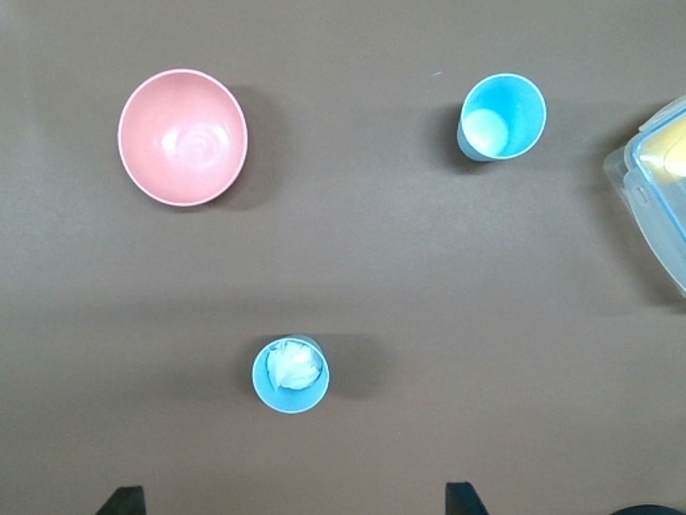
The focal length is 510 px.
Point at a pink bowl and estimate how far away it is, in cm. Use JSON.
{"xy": [183, 137], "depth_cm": 55.5}
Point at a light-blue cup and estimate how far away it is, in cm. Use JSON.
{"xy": [504, 111], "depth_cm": 52.3}
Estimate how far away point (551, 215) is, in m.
0.55
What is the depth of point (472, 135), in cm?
54.1
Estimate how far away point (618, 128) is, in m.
0.54
